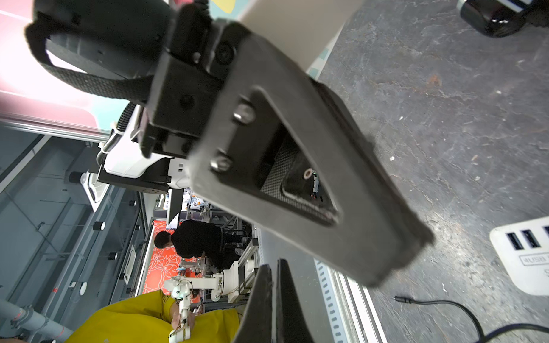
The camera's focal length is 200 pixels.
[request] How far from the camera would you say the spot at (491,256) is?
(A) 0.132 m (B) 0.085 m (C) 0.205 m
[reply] (C) 0.205 m
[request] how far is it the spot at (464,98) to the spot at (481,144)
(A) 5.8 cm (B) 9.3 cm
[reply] (A) 5.8 cm
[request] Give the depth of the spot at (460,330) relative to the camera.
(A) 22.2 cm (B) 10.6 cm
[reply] (A) 22.2 cm
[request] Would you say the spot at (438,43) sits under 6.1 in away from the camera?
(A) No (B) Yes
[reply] (A) No
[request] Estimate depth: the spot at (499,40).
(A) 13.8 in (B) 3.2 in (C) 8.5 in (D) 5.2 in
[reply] (C) 8.5 in
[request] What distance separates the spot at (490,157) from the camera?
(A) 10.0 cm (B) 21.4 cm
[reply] (B) 21.4 cm
